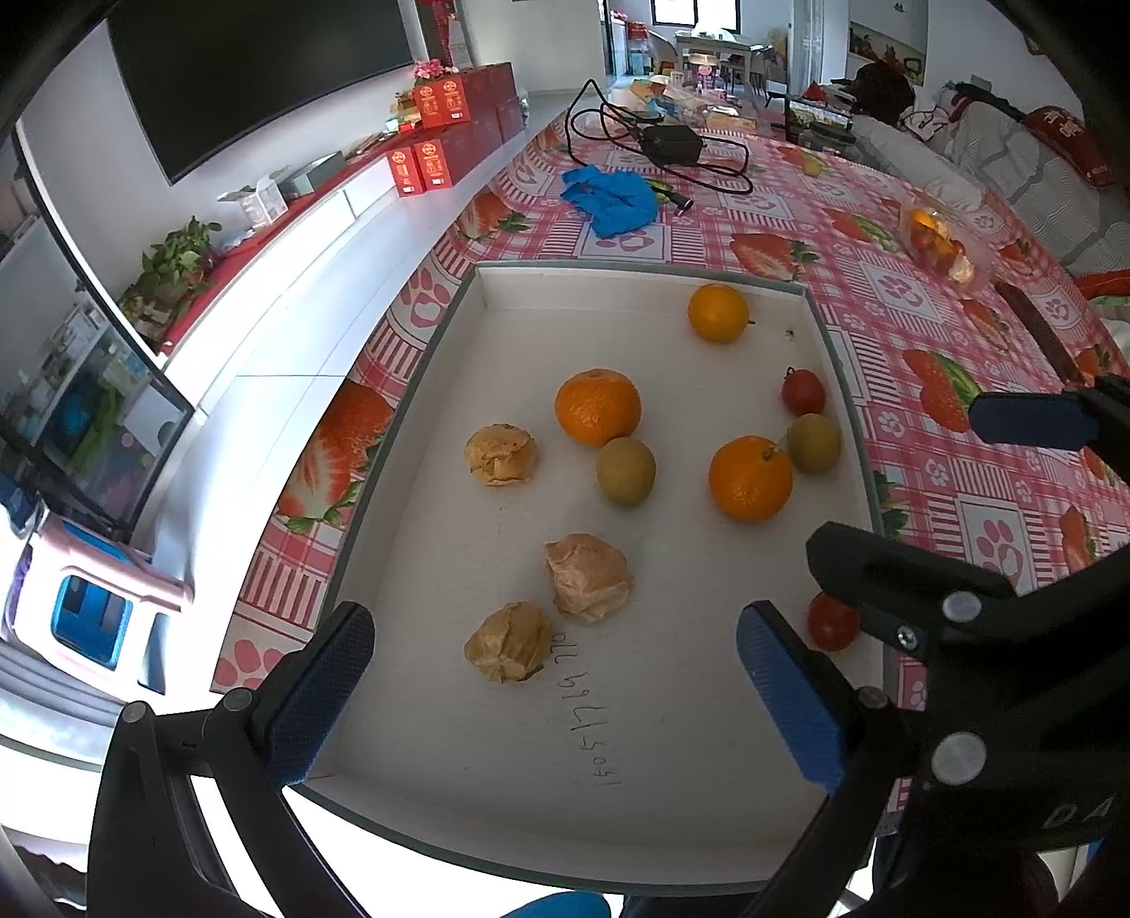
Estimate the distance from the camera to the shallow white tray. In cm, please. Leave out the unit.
13.0

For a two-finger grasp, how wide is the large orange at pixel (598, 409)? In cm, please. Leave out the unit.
3.7

